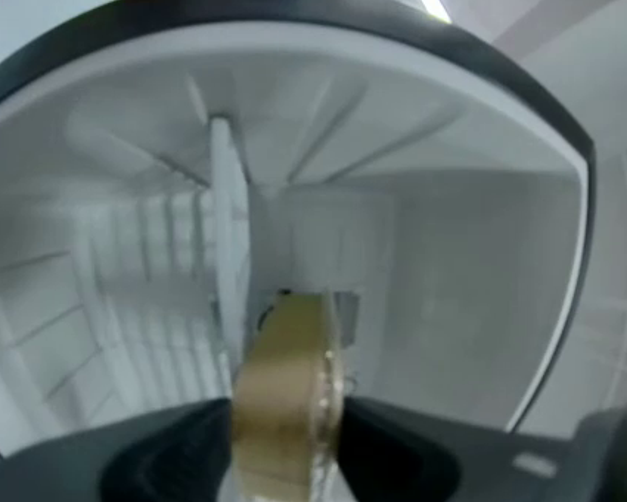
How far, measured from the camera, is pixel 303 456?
2.64 inches

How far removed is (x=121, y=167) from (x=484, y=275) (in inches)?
10.27

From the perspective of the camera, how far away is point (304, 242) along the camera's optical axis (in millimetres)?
258

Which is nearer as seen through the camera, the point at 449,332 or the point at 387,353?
the point at 449,332

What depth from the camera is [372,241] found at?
276 millimetres

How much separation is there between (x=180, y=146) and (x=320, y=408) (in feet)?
0.45

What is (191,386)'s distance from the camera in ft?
0.82

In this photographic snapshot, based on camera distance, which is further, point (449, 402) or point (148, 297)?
point (148, 297)

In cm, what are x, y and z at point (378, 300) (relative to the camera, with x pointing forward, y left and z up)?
(29.2, -8.8, -6.4)

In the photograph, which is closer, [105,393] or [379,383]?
[105,393]

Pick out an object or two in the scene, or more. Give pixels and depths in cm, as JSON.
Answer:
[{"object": "container", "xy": [285, 397], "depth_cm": 7.6}]

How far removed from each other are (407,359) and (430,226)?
0.501 feet

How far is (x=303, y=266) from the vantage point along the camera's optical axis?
261 millimetres

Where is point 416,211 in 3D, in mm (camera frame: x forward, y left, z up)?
(223, -105, 41)

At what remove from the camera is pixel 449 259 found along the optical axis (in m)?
0.19

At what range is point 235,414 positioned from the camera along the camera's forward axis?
0.07 metres

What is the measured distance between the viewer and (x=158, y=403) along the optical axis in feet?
0.78

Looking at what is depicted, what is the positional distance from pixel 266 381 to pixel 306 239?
18.9 centimetres
